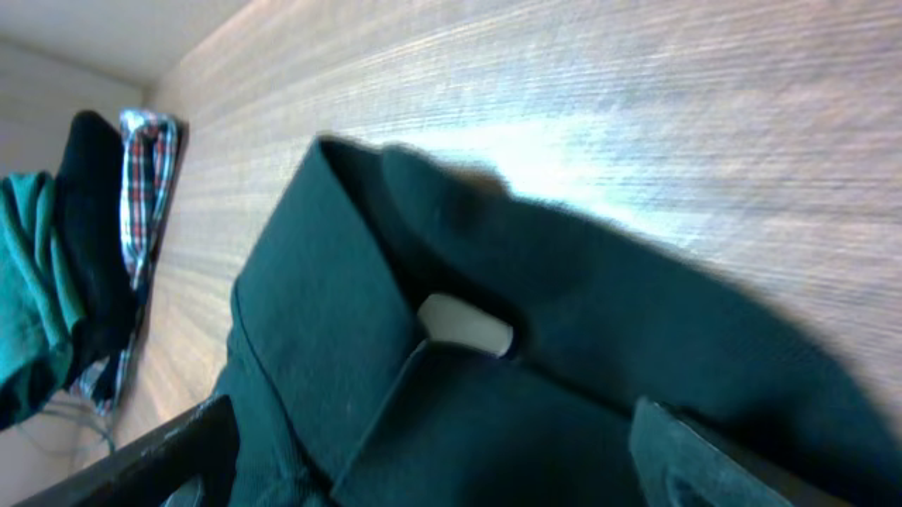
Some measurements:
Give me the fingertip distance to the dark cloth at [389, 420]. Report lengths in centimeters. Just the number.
3.7
